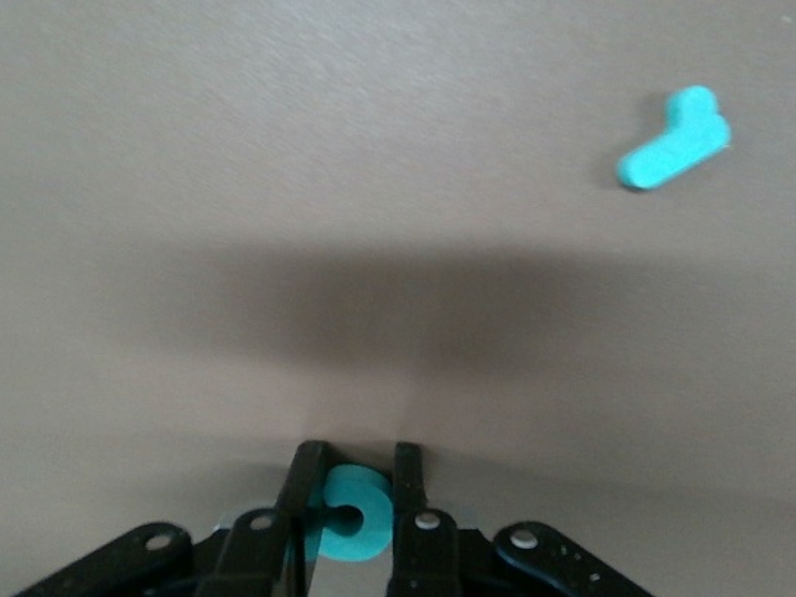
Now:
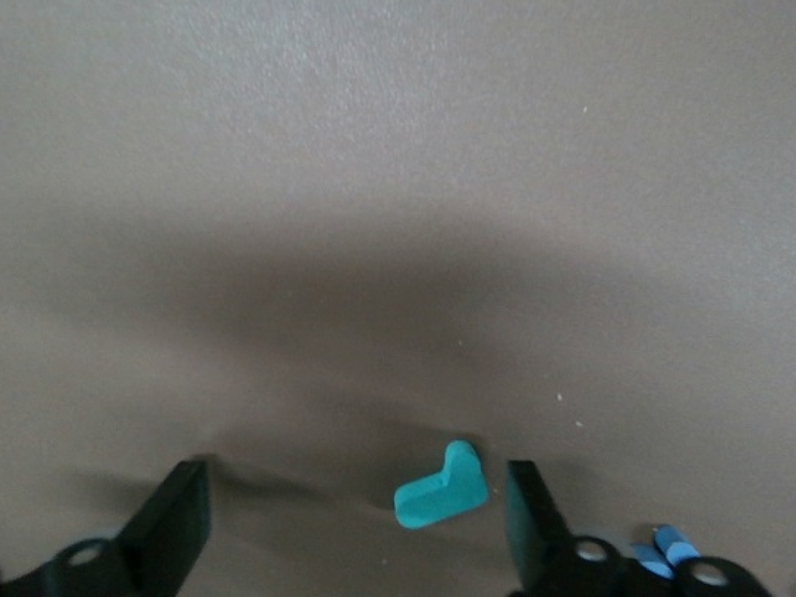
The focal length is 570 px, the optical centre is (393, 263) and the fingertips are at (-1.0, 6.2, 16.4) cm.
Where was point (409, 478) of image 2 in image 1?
[629, 147]
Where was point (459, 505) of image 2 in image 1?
[699, 148]
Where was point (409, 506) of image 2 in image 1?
[640, 164]
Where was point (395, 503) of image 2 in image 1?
[619, 171]
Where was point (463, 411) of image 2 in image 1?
[675, 64]
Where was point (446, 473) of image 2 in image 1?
[675, 124]
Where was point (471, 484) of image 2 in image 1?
[708, 125]
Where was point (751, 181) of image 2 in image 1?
out of view
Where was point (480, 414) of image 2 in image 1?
[696, 62]
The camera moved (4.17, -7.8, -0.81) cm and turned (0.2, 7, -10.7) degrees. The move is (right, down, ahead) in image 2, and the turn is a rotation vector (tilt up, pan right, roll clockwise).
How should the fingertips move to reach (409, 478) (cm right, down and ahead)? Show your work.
Same point in image 1: (629, 147)
Lens distortion: small
Corrected for the turn = (629, 147) rotated by (-0.2, -7, 10.7) degrees = (567, 192)
Shift in y = 192 - 478 = -286 px
Pixels from centre = 192 - 263 = -71 px
Depth = (focal length * move down - pixels from centre * move ahead) / shift = (570 * (-7.8) - (-71) * (-0.81)) / (-286) = (-4446 - 57.51) / (-286) = -4503.51 / (-286) = 15.7 cm
Right of the camera = (x - centre x) * depth / focal length = (409 - 393) * 15.7 / 570 = 0.4 cm
Down from the camera = (y - centre y) * depth / focal length = (478 - 263) * 15.7 / 570 = 5.9 cm
Offset = (right, down, depth) - fingertips = (0.4, 5.9, 15.7) - (-1.0, 6.2, 16.4) = (1.4, -0.3, -0.7) cm
Between the fingers? yes
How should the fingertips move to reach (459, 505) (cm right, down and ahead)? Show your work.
Same point in image 1: (699, 148)
Lens distortion: small
Corrected for the turn = (699, 148) rotated by (-0.2, -7, 10.7) degrees = (629, 206)
Shift in y = 206 - 505 = -299 px
Pixels from centre = 206 - 263 = -57 px
Depth = (focal length * move down - pixels from centre * move ahead) / shift = (570 * (-7.8) - (-57) * (-0.81)) / (-299) = (-4446 - 46.17) / (-299) = -4492.17 / (-299) = 15.0 cm
Right of the camera = (x - centre x) * depth / focal length = (459 - 393) * 15.0 / 570 = 1.7 cm
Down from the camera = (y - centre y) * depth / focal length = (505 - 263) * 15.0 / 570 = 6.4 cm
Offset = (right, down, depth) - fingertips = (1.7, 6.4, 15.0) - (-1.0, 6.2, 16.4) = (2.7, 0.2, -1.4) cm
Between the fingers? maybe
